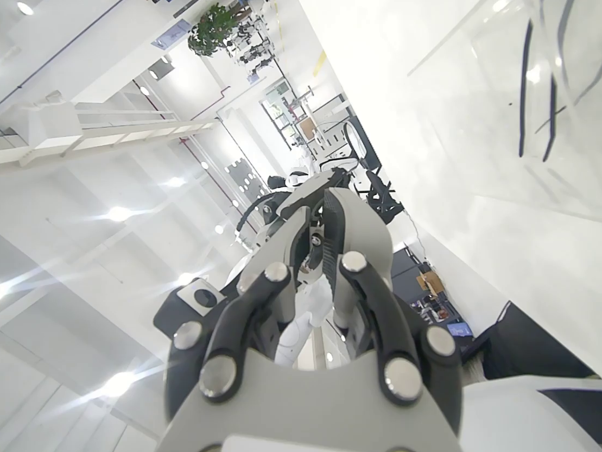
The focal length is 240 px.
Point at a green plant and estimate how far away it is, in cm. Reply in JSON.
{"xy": [208, 35], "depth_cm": 474.6}
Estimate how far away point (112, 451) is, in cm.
366.2
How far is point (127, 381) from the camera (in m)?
3.88
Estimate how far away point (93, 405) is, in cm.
370.7
